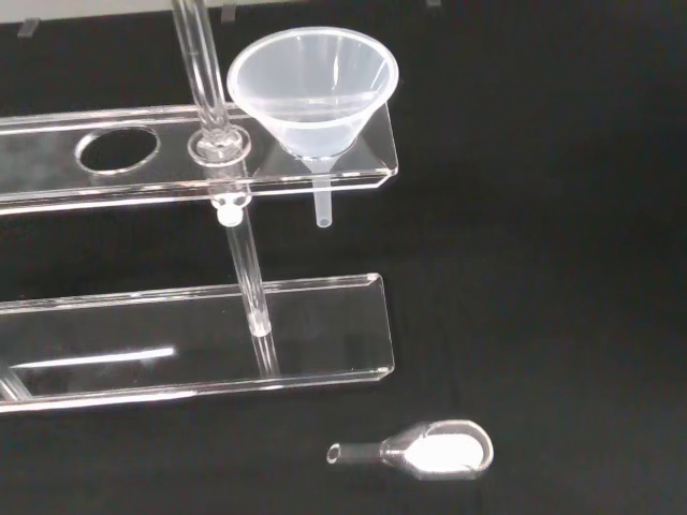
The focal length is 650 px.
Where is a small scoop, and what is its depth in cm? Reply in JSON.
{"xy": [413, 452], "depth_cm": 43.2}
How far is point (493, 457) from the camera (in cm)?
43.4
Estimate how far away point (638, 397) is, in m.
0.462
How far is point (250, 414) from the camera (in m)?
0.462
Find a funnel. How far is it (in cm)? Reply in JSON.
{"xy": [313, 92], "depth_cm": 37.6}
